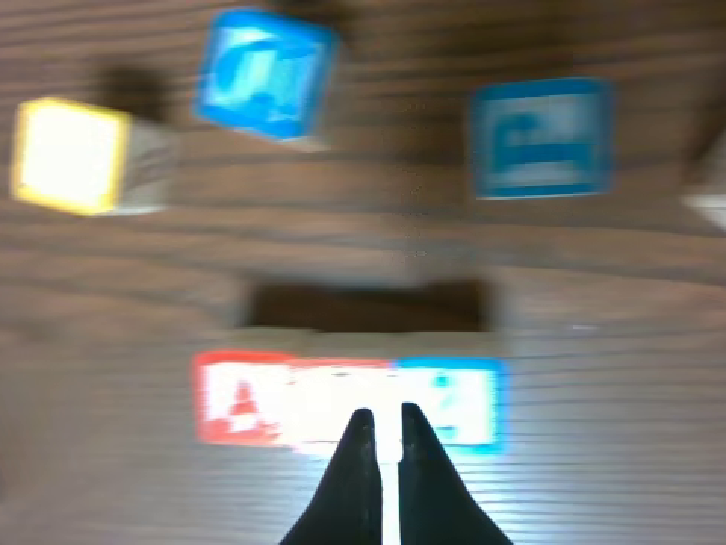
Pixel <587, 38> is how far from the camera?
Close to 14.8 centimeters.
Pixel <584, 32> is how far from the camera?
Close to 14.8 centimeters.
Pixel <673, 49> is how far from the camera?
Close to 14.4 centimeters.
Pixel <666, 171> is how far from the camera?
Close to 14.9 centimeters.
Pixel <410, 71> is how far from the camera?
Close to 15.8 centimeters.
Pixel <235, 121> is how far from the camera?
Close to 13.8 centimeters.
